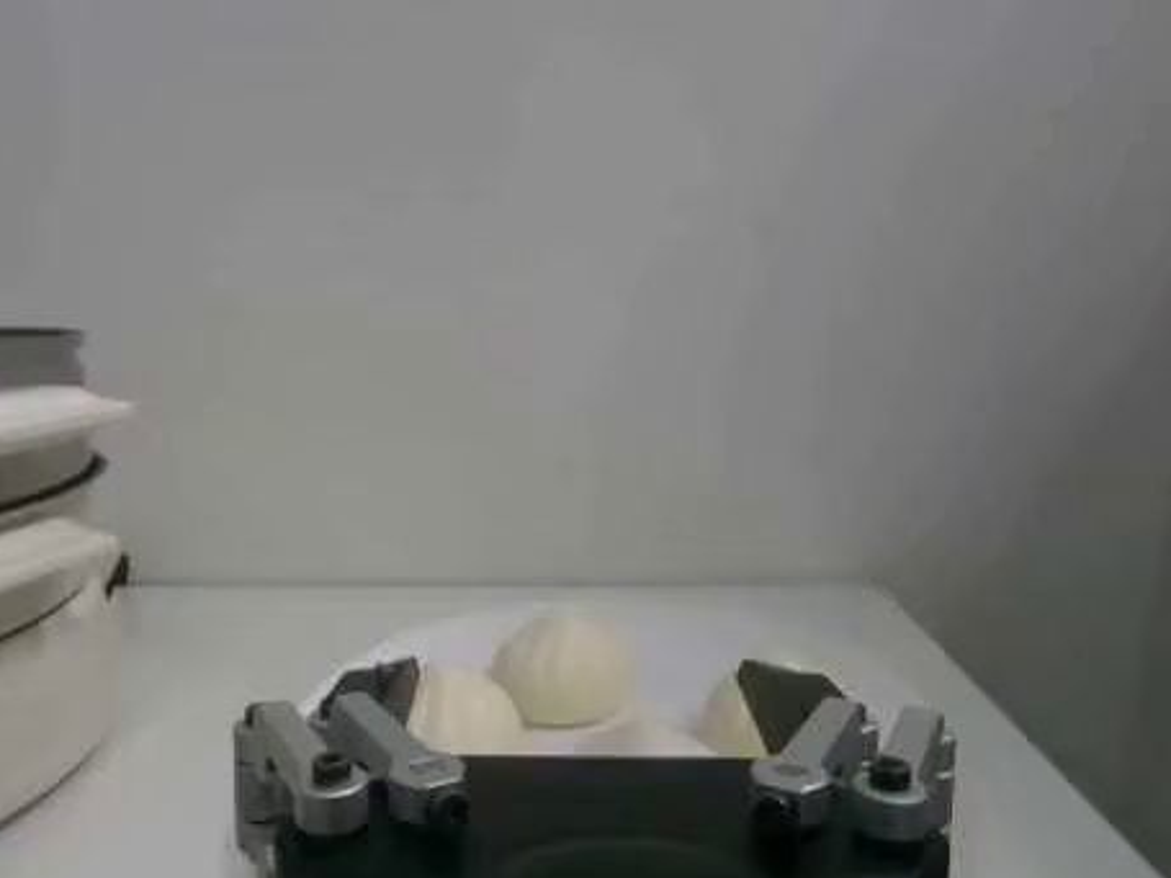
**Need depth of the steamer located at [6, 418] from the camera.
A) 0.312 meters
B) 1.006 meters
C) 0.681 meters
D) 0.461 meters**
A

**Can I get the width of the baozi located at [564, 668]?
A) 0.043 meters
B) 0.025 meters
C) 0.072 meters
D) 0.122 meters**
C

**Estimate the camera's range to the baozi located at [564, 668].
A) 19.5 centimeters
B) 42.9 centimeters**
B

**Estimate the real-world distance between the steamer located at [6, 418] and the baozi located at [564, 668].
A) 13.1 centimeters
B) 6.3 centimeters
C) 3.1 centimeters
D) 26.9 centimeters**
D

